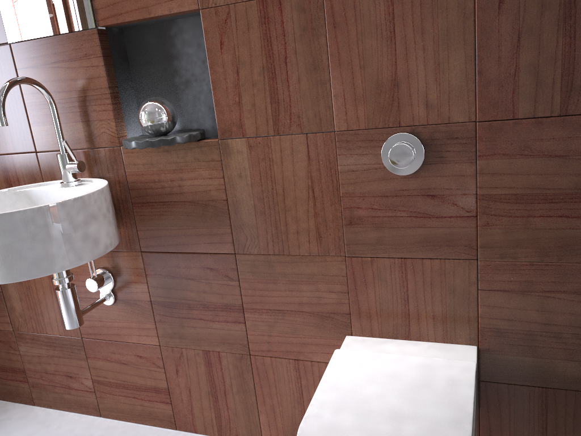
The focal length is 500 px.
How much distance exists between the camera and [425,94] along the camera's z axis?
110 cm

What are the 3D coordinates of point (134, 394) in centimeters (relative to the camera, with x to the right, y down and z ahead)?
(-53, 60, 170)

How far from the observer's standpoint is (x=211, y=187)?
4.47 feet

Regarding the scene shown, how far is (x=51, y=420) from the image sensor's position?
1.81 metres

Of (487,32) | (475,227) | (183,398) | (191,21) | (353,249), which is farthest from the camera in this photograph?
(183,398)

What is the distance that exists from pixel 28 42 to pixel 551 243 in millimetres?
1467

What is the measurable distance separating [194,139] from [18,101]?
24.2 inches

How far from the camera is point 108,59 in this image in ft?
4.55

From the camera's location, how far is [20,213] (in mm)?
1140

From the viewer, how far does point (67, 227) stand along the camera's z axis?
1204mm

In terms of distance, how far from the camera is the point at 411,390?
1047mm

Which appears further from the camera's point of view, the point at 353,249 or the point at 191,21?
the point at 191,21

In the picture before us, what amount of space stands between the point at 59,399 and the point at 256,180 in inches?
47.4

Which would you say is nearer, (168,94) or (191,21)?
(191,21)

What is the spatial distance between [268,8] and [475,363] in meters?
0.93

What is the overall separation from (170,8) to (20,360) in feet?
4.58

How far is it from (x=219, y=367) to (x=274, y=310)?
294 millimetres

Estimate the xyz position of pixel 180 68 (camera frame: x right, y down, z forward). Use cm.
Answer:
(-31, -42, 142)

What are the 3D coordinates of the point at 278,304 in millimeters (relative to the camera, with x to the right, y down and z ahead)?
(-34, 239, 1396)

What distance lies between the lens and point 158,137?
1.32 metres

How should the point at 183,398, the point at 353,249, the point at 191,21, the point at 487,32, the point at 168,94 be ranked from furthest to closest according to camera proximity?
the point at 183,398, the point at 168,94, the point at 191,21, the point at 353,249, the point at 487,32

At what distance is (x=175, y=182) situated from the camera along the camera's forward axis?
140 cm

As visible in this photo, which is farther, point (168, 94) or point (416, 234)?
point (168, 94)
